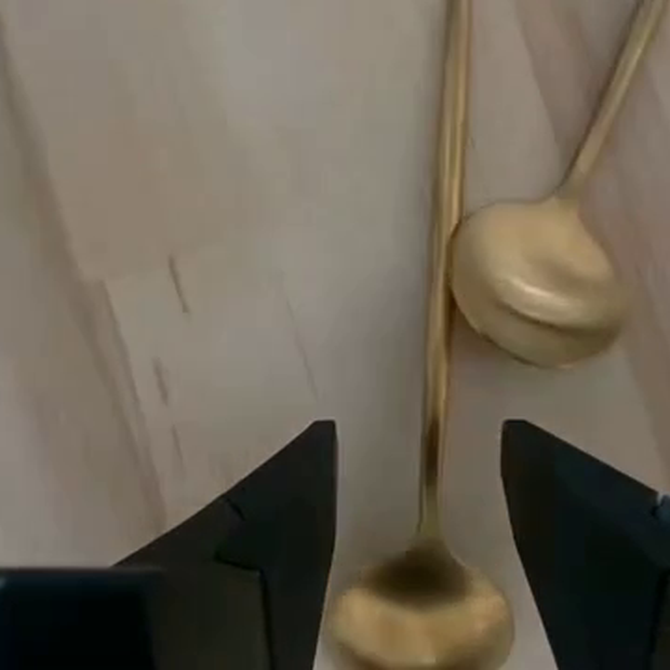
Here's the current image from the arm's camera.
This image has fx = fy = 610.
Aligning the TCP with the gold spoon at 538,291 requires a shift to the right.
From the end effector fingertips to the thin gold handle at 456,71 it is 85 mm.
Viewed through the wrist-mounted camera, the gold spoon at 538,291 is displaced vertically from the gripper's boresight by 21 mm up.
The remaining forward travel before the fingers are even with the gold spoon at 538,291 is 23 mm.
